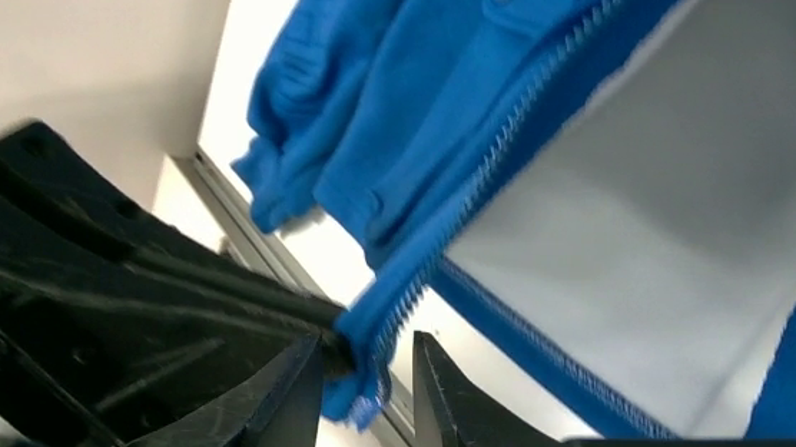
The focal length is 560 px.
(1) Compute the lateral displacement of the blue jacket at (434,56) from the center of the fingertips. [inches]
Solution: Right by 1.2 in
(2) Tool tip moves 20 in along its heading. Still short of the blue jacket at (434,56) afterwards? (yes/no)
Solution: No
